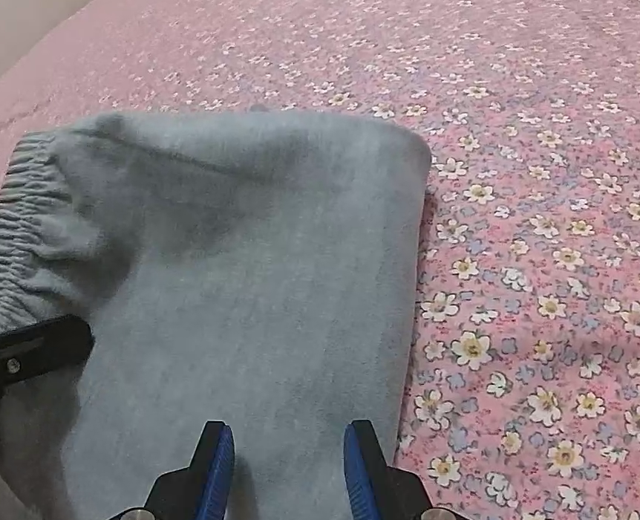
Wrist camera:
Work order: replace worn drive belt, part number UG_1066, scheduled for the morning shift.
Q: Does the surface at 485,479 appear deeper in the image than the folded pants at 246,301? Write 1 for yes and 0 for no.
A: 0
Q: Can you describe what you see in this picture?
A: A folded grey garment with a gathered elastic edge lies on a pink floral cloth, with black and blue gripper fingers at the bottom and another black gripper-like part at the left.
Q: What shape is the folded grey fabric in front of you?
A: It is roughly rectangular, with a rounded top right corner.
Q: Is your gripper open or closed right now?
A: It's open.
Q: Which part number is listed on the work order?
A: UG_1066
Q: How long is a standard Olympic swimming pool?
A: An Olympic swimming pool is 50 metres long.
